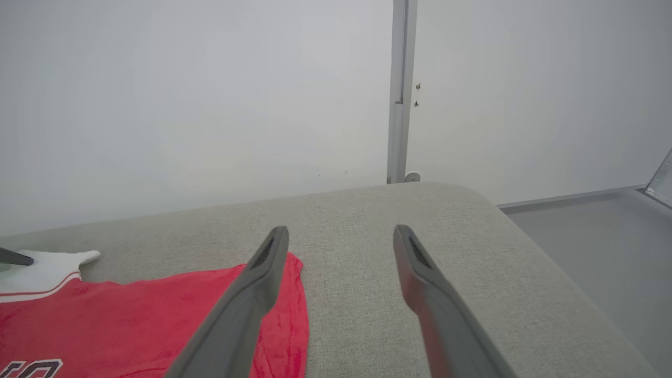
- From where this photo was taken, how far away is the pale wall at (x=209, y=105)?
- 20 inches
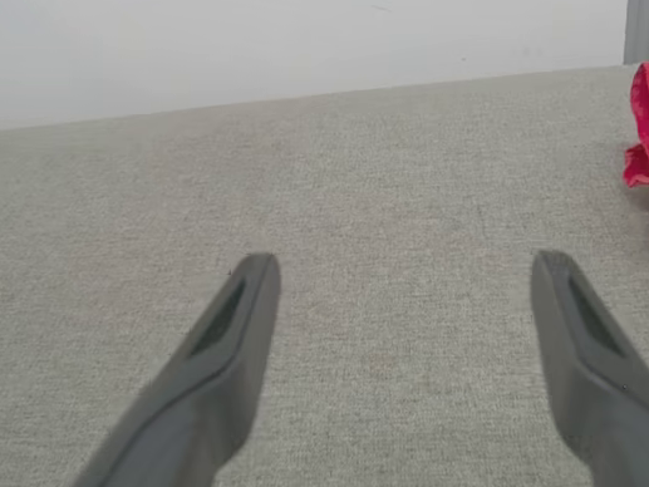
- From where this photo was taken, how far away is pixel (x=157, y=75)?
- 26 inches
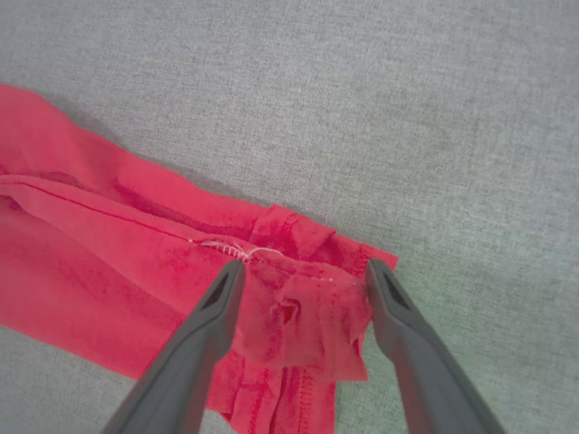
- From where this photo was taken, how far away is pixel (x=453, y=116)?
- 6 inches
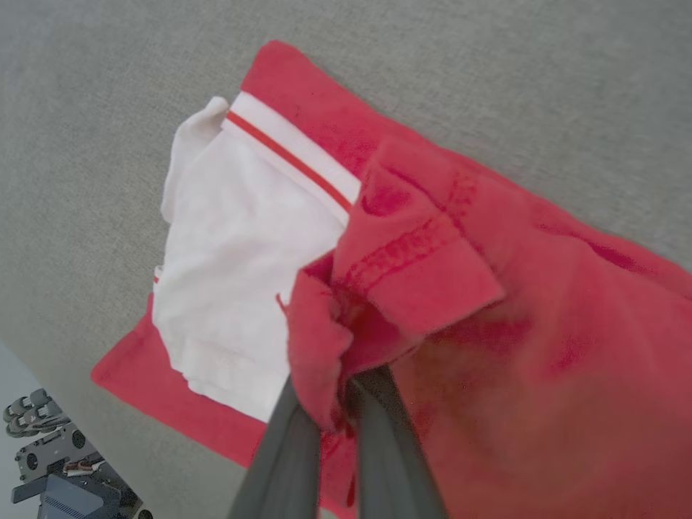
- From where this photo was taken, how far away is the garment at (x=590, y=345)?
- 5 inches
